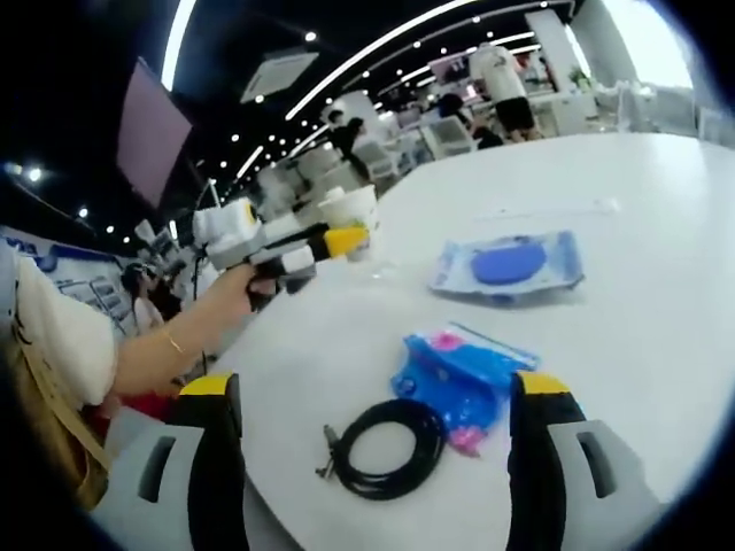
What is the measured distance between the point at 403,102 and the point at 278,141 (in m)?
3.064

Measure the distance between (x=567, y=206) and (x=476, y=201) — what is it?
0.218m

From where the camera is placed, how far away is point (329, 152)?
16.086ft

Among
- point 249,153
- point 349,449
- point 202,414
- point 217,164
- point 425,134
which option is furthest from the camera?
point 249,153

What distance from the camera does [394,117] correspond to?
300.7cm

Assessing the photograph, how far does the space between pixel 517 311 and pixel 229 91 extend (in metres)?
3.746

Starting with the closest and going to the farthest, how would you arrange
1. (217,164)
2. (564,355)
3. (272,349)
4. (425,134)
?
(564,355)
(272,349)
(425,134)
(217,164)

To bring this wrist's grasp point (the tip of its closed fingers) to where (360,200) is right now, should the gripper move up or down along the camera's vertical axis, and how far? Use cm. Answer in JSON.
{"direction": "up", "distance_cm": 13.2}

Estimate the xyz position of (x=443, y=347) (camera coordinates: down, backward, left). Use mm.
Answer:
(82, -247, -77)

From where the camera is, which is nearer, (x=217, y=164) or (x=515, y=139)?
(x=515, y=139)

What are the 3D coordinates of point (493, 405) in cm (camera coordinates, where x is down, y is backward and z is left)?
(10.9, -15.8, -9.8)

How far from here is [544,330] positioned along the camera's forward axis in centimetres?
19.9

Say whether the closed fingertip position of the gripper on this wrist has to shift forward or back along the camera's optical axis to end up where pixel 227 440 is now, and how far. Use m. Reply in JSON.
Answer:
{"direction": "back", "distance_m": 0.073}

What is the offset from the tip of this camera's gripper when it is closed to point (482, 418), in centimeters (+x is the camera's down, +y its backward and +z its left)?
(6.6, -3.2, -8.0)

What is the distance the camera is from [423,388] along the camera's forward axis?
21.9 cm

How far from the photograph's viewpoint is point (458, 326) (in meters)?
0.267

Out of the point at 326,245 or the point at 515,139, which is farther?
the point at 515,139

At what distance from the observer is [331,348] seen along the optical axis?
345 millimetres

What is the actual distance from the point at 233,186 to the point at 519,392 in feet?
18.253

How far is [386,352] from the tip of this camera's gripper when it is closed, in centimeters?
16.8

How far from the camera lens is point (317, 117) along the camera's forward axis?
4.420 meters

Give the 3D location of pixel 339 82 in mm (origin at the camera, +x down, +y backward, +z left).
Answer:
(-3852, -3838, 673)

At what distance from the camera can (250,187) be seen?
456.0 centimetres

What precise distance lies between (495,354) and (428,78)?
18.603 ft

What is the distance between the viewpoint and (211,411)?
65 millimetres

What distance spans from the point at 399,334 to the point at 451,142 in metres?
2.406

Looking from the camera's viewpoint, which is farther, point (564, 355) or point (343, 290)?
point (343, 290)
